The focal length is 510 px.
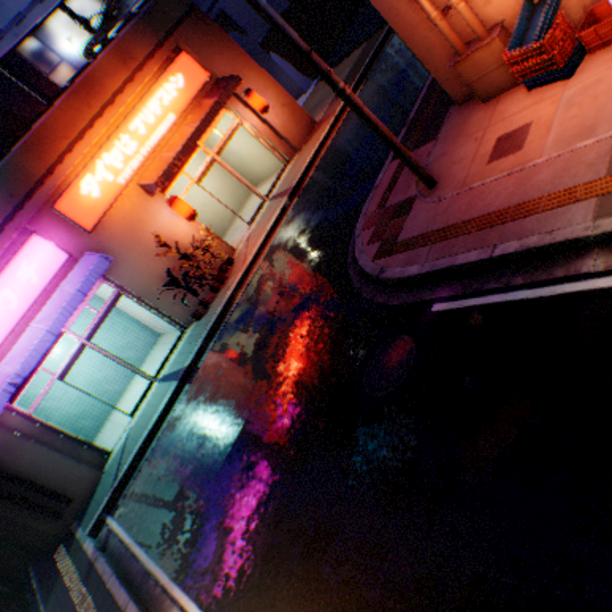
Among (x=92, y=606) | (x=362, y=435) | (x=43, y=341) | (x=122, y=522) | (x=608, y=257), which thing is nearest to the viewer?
(x=608, y=257)

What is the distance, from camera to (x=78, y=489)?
14329 millimetres

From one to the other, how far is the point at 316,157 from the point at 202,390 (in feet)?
29.9

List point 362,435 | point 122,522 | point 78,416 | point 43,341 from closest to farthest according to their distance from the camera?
point 362,435 < point 122,522 < point 43,341 < point 78,416

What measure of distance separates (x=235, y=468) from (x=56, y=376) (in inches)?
310

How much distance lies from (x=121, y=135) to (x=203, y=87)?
3.50m

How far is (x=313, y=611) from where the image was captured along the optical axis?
5.90 m

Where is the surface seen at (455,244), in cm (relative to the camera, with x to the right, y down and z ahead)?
(230, -93, 755)

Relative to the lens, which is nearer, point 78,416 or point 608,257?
point 608,257

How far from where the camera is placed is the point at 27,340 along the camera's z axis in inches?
557

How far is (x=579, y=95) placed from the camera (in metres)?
7.27

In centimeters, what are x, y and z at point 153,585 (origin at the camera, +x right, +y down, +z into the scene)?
(-266, 494, 919)

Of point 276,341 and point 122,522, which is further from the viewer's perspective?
point 122,522

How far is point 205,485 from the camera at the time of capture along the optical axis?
9883 millimetres

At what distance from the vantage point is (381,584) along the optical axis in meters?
5.35

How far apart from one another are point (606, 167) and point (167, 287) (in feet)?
43.6

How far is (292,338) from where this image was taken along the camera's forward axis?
10.7 metres

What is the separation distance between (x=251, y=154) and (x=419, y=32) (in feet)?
38.5

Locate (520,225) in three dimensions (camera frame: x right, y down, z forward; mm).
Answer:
(2897, -1076, 6604)

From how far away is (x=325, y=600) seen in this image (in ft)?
19.2

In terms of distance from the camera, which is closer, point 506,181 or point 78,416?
point 506,181

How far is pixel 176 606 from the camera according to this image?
8201mm

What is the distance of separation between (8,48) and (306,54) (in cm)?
1106
